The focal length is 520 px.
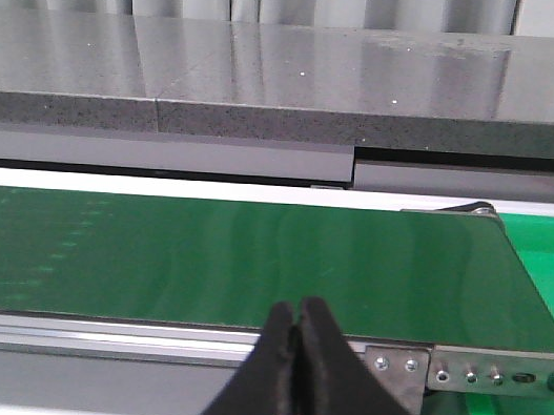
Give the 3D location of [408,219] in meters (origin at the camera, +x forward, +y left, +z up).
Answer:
(0.392, -0.100, -0.009)

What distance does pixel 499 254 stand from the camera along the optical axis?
0.35 metres

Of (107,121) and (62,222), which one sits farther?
(107,121)

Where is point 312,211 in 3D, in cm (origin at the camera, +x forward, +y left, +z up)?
(39.9, -2.8, -0.3)

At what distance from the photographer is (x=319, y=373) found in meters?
0.08

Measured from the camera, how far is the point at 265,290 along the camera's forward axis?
0.31 meters

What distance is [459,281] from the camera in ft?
1.06

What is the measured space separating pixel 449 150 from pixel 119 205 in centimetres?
34.5

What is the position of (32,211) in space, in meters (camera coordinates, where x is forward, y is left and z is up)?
(0.391, 0.180, -0.003)

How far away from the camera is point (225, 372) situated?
0.35 m

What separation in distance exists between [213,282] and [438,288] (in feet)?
0.45

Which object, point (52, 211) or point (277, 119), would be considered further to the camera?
point (277, 119)

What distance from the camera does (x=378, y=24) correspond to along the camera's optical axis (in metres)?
1.11

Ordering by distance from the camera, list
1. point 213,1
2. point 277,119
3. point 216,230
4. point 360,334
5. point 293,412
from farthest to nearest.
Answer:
point 213,1
point 277,119
point 216,230
point 360,334
point 293,412

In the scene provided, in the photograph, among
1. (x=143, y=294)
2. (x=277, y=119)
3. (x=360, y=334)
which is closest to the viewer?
(x=360, y=334)

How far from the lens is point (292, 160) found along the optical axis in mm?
592

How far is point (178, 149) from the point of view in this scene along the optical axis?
600 millimetres

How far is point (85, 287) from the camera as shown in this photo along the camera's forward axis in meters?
0.31

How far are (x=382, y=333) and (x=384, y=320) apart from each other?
0.01 meters

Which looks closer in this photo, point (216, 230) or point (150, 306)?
point (150, 306)

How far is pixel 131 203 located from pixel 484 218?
272mm

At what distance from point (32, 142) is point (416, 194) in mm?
452

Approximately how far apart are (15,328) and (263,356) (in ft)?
0.83
